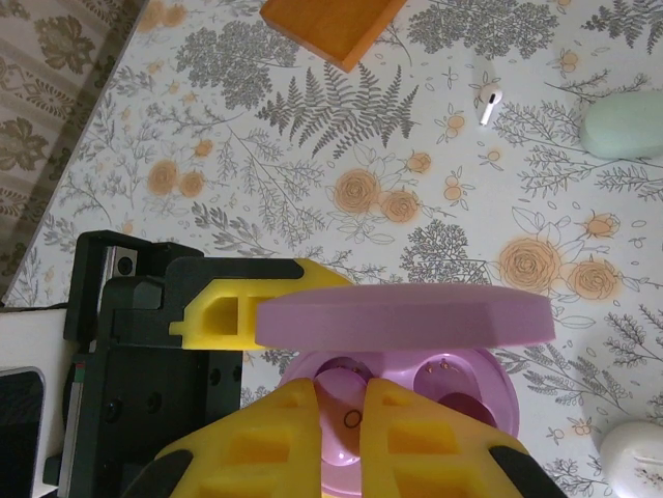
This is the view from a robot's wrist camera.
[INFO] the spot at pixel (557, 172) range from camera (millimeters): 298
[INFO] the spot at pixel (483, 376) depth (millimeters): 97
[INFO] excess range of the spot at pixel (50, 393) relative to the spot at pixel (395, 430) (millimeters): 49
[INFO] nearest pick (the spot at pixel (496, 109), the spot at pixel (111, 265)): spot at pixel (111, 265)
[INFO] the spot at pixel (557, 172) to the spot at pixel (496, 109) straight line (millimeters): 70
